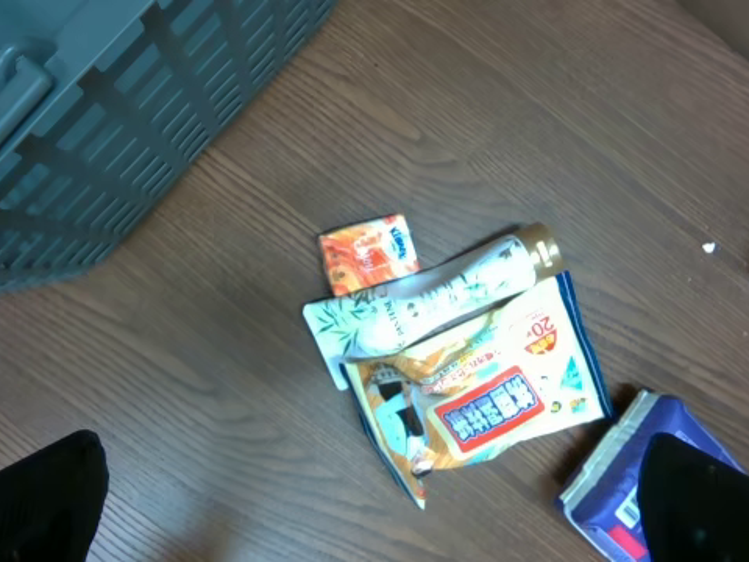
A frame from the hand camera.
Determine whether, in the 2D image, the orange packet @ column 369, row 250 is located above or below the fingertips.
above
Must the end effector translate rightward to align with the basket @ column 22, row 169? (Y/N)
N
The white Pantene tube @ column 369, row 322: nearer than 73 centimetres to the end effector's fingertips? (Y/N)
Y
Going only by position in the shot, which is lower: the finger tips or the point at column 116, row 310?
the finger tips
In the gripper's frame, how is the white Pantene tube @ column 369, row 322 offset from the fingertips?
0.002 metres right, 0.137 metres down and 0.284 metres forward
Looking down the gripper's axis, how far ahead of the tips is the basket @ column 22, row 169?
0.142 metres
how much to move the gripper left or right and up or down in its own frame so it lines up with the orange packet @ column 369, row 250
0.002 metres right and 0.087 metres down
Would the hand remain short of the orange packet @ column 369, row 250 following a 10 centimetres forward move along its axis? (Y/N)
Y
